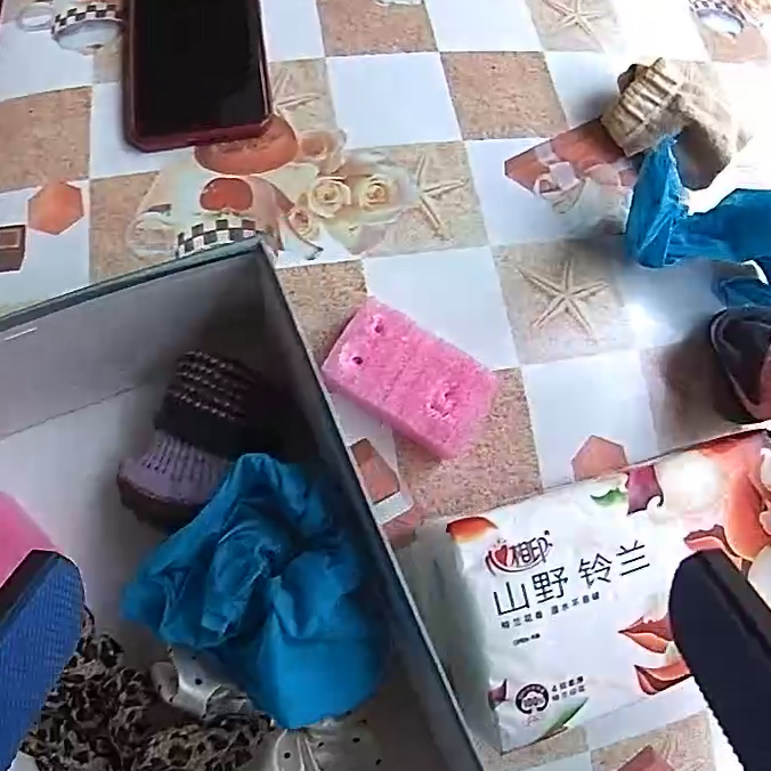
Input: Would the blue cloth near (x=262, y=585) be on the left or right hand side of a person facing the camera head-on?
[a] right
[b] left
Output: [a] right
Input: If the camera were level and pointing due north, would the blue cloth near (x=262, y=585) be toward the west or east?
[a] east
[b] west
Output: [b] west
